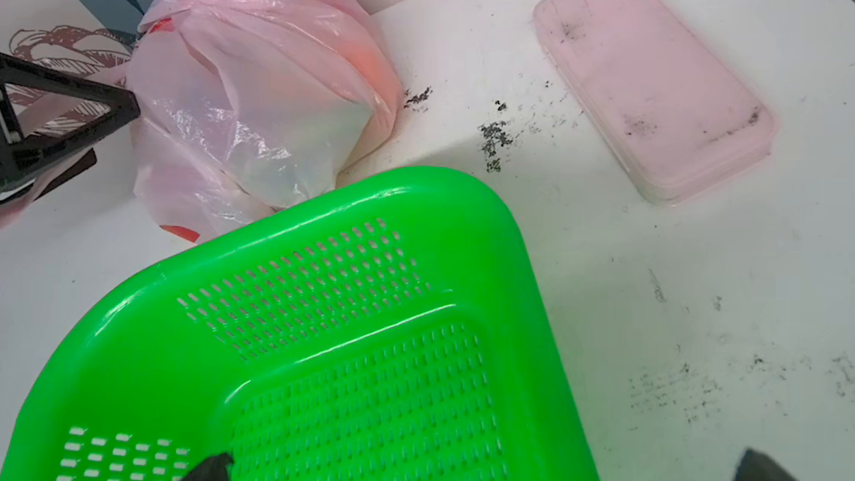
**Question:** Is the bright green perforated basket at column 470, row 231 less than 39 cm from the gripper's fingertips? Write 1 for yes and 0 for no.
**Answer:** 1

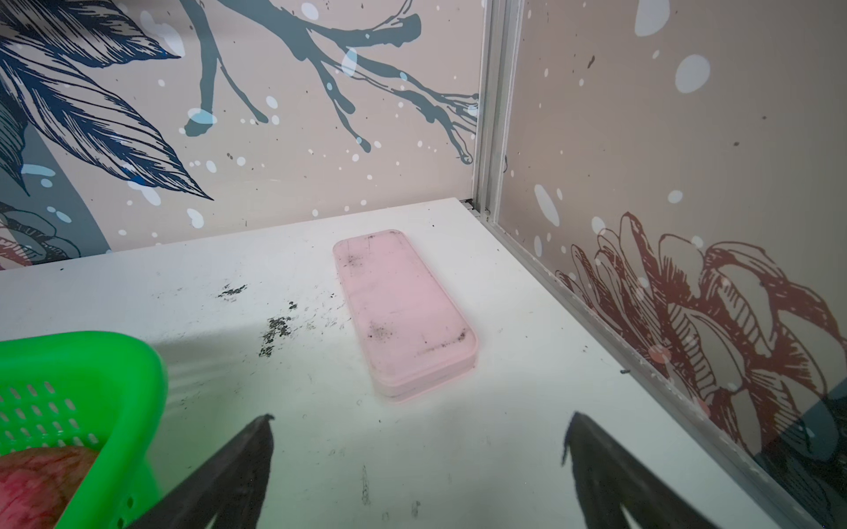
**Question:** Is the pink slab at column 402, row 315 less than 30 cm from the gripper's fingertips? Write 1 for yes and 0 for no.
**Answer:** 1

